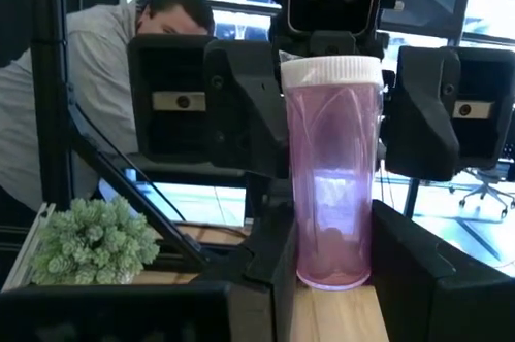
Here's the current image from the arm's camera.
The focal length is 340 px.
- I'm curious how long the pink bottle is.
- ~6.5cm
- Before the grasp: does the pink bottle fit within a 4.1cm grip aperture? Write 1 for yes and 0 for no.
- 1
